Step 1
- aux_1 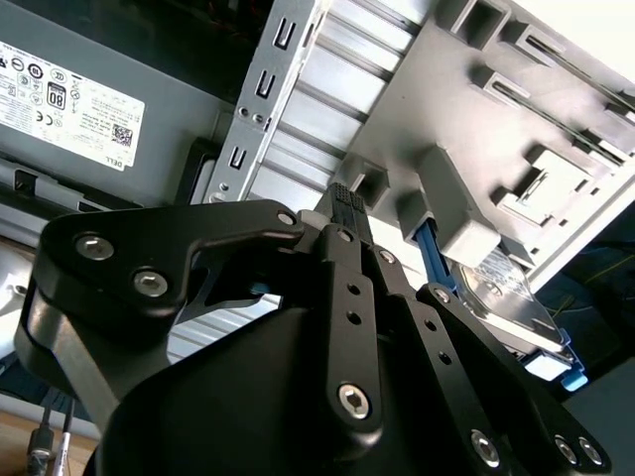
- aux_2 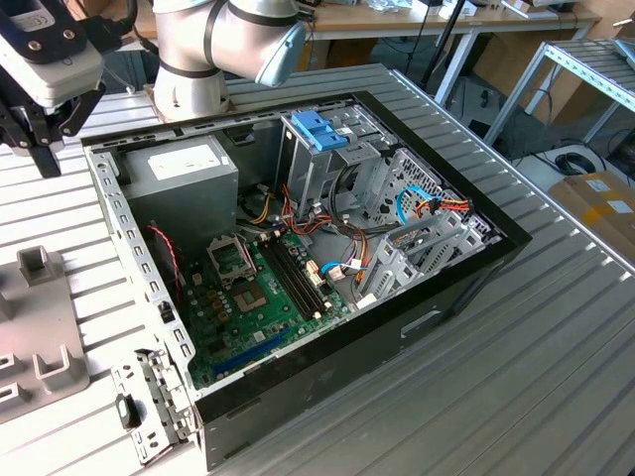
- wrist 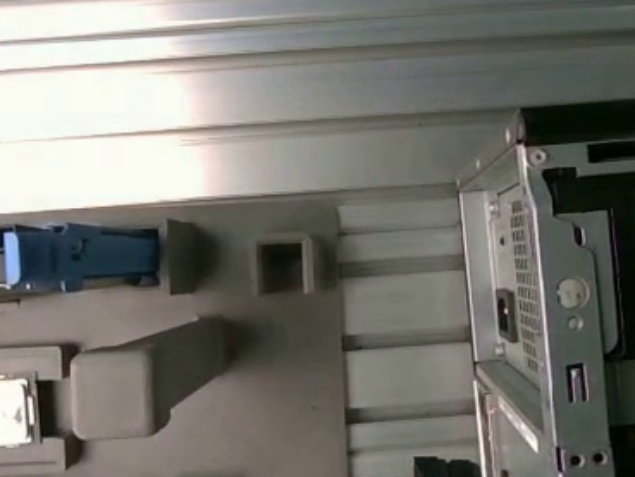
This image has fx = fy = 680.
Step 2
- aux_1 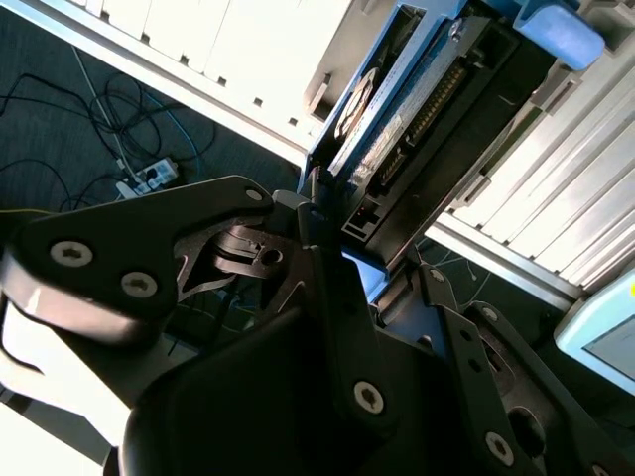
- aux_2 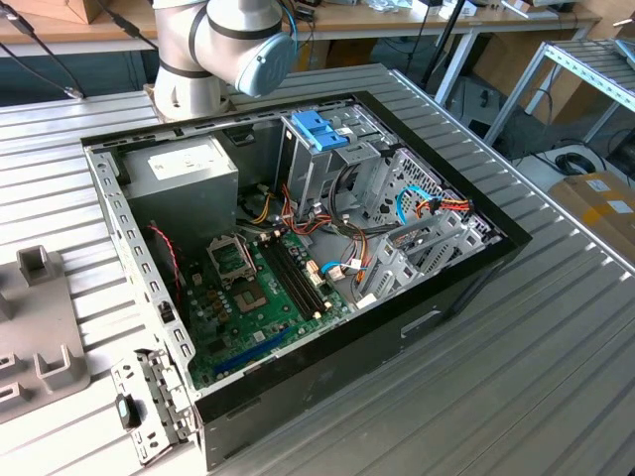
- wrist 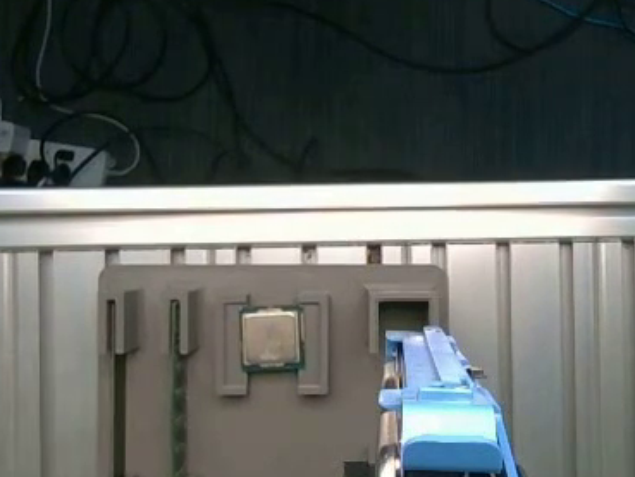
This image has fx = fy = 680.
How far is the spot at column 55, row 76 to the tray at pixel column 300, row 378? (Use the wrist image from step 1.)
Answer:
My estimate is 0.213 meters.
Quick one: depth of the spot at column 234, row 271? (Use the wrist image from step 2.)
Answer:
Close to 0.416 meters.
